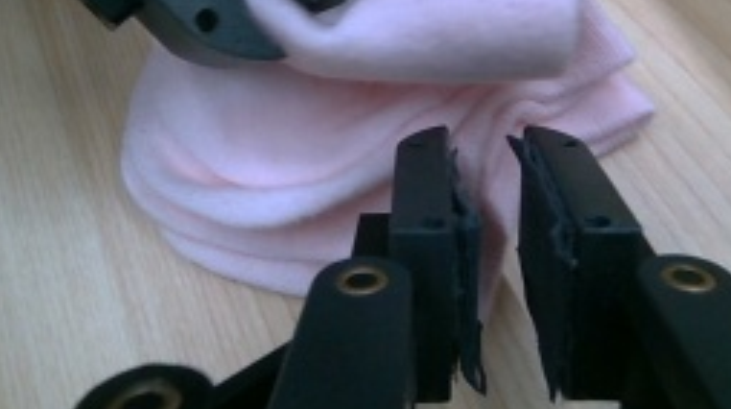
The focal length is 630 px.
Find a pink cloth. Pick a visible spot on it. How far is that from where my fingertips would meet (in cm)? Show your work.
Where the fingertips would meet: at (483, 171), depth: about 11.2 cm
Pink cloth: at (470, 44), depth: about 9.1 cm
Ahead = object depth - fingertip depth = 9.1 - 11.2 = -2.1 cm
Right of the fingertips: about -0.3 cm
Down from the fingertips: about -2.0 cm
Straight-line distance = sqrt(ahead^2 + right^2 + down^2) = sqrt((-2.1)^2 + (-0.3)^2 + (-2.0)^2) = 2.9 cm
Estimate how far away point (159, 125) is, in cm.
12.0
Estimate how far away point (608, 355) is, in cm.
6.5
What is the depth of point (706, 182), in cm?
12.9
